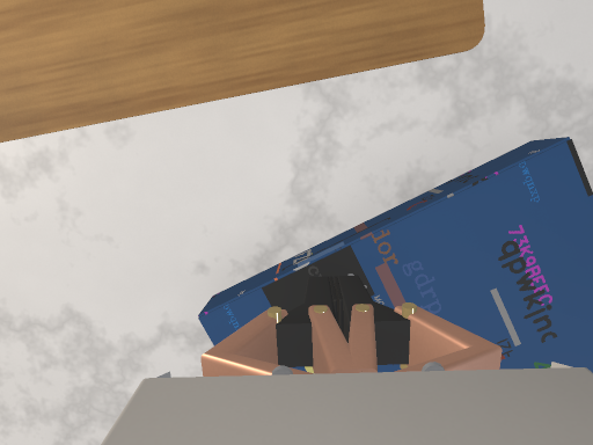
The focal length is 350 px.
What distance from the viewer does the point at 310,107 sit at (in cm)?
17.2

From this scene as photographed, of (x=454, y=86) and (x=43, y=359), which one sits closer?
(x=454, y=86)

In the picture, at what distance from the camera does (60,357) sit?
201 mm

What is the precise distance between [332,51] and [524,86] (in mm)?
92

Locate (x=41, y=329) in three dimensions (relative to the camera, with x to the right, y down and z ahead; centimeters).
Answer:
(-14.4, 6.0, 19.9)

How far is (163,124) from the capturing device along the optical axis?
17.7cm

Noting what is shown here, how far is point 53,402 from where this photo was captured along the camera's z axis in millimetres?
206

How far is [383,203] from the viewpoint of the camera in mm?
178

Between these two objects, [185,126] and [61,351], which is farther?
[61,351]

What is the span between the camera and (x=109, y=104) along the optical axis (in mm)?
176

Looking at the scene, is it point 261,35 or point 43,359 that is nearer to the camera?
point 261,35

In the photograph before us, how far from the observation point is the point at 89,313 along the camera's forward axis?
0.196 meters

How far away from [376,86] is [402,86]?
0.48 inches

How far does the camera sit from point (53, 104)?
17.7 centimetres

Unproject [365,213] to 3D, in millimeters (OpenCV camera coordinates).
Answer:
(35, -4, 180)

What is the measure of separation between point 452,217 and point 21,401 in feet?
0.847

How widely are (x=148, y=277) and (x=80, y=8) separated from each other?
0.446 ft
